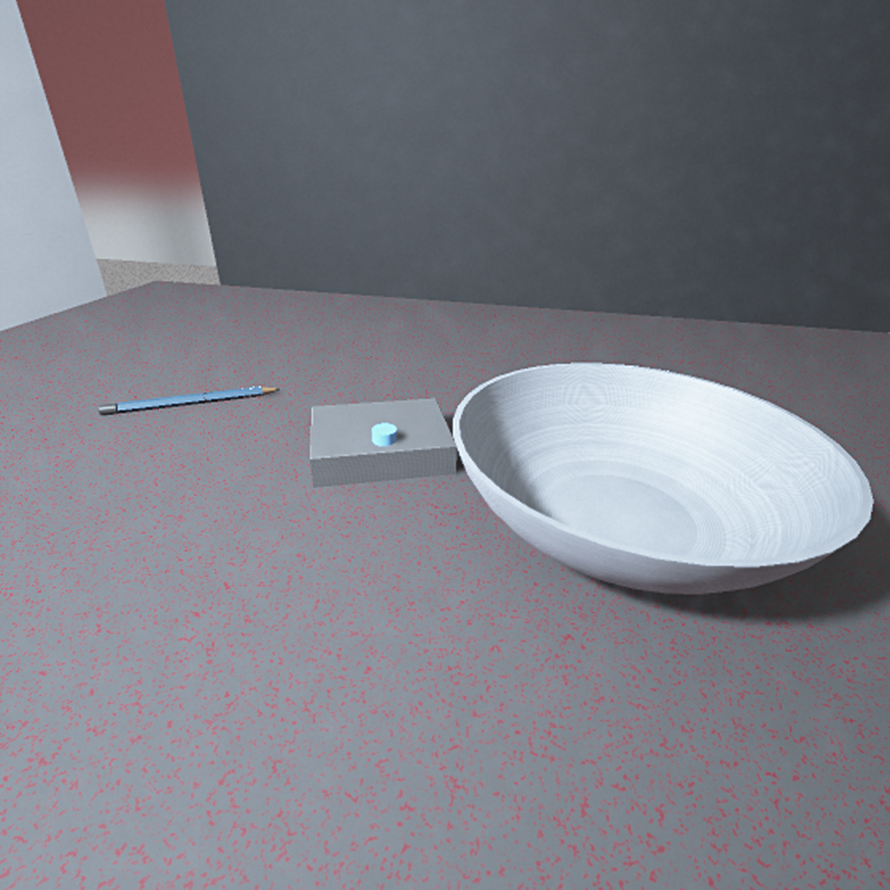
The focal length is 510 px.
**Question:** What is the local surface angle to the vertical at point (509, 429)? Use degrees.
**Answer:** 38 deg

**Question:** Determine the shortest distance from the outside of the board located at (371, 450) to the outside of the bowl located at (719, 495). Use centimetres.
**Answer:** 1.9cm

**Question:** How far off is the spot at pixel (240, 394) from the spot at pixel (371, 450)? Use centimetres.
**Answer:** 14.5cm

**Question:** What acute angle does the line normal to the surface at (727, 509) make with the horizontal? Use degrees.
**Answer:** 55 deg

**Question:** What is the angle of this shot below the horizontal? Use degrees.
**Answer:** 30 deg

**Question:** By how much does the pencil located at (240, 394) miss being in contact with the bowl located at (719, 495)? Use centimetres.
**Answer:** 17.4cm

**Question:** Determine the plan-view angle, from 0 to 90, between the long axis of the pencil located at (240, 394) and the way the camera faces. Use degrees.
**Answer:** 69 deg

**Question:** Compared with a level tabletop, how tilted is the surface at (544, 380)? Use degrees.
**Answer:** 69 deg

